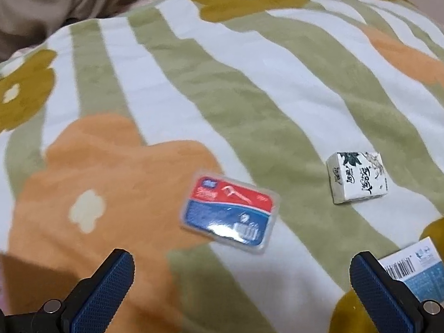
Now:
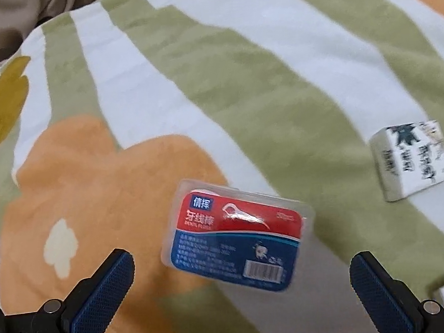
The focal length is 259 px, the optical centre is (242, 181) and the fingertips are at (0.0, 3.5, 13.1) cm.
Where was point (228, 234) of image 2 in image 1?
[225, 205]
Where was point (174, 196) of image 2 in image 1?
[189, 179]
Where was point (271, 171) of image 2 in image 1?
[256, 172]
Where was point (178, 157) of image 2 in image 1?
[193, 155]
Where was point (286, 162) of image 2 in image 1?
[267, 168]
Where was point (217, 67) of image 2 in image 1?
[226, 98]
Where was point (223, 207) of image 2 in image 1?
[224, 187]
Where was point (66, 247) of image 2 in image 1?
[92, 210]
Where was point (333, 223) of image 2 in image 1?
[295, 212]
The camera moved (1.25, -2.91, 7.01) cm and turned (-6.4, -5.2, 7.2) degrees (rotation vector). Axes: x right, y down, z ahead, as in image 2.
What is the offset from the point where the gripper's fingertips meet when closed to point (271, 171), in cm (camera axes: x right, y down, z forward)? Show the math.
Same point in image 1: (256, 172)
Lens distortion: small
With the camera's turn undone = (256, 172) rotated by (6.4, 5.2, -7.2) degrees = (277, 139)
Parallax in y = 139 - 171 = -32 px
Pixels from centre = 139 - 181 = -42 px
Depth = (focal length · move down - pixels from centre · move ahead) / parallax = (259 · (-2.91) - (-42) · 7.01) / (-32) = (-753.69 - (-294.42)) / (-32) = -459.27 / (-32) = 14.4 cm
Right of the camera = (x - centre x) · depth / focal length = (271 - 242) · 14.4 / 259 = 1.6 cm
Down from the camera = (y - centre y) · depth / focal length = (171 - 181) · 14.4 / 259 = -0.6 cm
From the fingertips = (right, down, depth) - fingertips = (1.6, -0.6, 14.4) - (0.0, 3.5, 13.1) = (1.6, -4.1, 1.3) cm
Is that point where the fingertips would close? no
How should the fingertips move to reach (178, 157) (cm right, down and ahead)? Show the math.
Same point in image 1: (193, 155)
Lens distortion: small
With the camera's turn undone = (193, 155) rotated by (6.4, 5.2, -7.2) degrees = (212, 131)
Parallax in x = 212 - 178 = 34 px
Pixels from centre = 212 - 242 = -30 px
Depth = (focal length · move right - pixels from centre · move ahead) / parallax = (259 · 1.25 - (-30) · 7.01) / 34 = (323.75 - (-210.3)) / 34 = 534.05 / 34 = 15.7 cm
Right of the camera = (x - centre x) · depth / focal length = (178 - 242) · 15.7 / 259 = -3.9 cm
Down from the camera = (y - centre y) · depth / focal length = (157 - 181) · 15.7 / 259 = -1.5 cm
From the fingertips = (right, down, depth) - fingertips = (-3.9, -1.5, 15.7) - (0.0, 3.5, 13.1) = (-3.9, -5.0, 2.6) cm
Is that point where the fingertips would close? no
